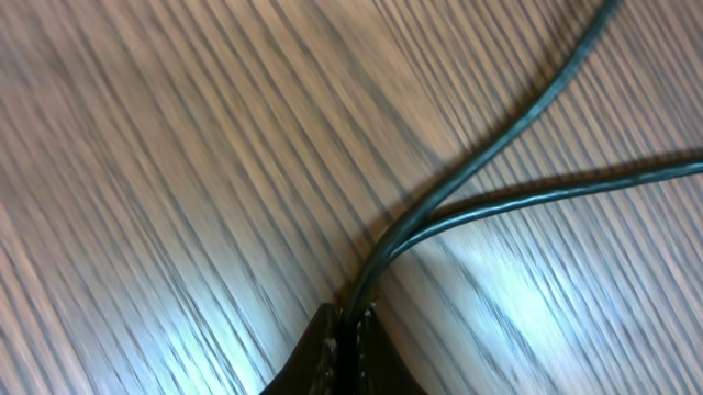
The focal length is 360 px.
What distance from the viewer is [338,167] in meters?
0.097

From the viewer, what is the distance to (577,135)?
9.3cm

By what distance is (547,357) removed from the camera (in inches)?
3.68

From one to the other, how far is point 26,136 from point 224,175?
60 millimetres

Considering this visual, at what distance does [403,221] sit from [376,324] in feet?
0.092

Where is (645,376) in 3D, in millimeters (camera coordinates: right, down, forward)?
(76, 47, 92)

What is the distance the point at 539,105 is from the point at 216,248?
9.5 centimetres

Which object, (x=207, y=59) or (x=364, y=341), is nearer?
(x=364, y=341)

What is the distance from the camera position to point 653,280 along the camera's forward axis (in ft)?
0.302

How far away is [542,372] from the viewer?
0.307 feet

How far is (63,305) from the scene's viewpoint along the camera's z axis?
0.102 meters

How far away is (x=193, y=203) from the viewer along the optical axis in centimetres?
9.9

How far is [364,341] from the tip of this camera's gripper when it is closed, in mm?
25

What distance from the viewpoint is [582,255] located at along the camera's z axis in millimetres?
93

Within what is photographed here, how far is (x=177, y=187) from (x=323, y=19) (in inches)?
2.42

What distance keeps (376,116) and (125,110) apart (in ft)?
0.232

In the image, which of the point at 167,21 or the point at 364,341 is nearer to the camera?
the point at 364,341

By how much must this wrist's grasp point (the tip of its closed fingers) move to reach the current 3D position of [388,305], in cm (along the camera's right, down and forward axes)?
(1.1, -0.5, 0.1)

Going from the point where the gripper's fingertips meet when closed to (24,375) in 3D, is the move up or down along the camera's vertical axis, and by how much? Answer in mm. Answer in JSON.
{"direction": "down", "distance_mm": 18}

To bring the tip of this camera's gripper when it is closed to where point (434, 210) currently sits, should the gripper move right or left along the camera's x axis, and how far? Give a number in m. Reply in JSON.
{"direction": "right", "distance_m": 0.023}

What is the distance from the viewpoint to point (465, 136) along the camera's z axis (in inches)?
3.73

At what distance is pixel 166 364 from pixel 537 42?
13.5 cm

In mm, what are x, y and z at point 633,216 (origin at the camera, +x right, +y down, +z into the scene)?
(73, 5, 92)

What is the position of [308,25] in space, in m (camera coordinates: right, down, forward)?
(-0.012, -0.047, 0.097)
